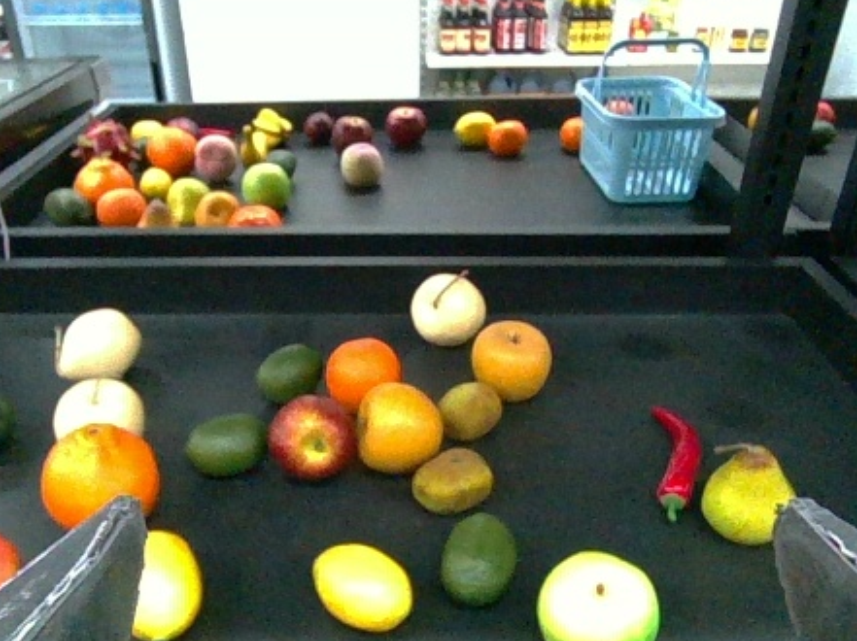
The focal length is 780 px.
Query: Let's figure out how wide the dark avocado is. In inches, please. Number only.
Result: 2.2
Query: Compare the depth of the dark avocado and the shelf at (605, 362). Which is farther?
Result: shelf
Query: Tell me how wide the lemon is. In inches, please. Number only.
Result: 3.2
Query: How far is the lemon from me, looking through this camera? In inches, please. Number only.
Result: 22.2
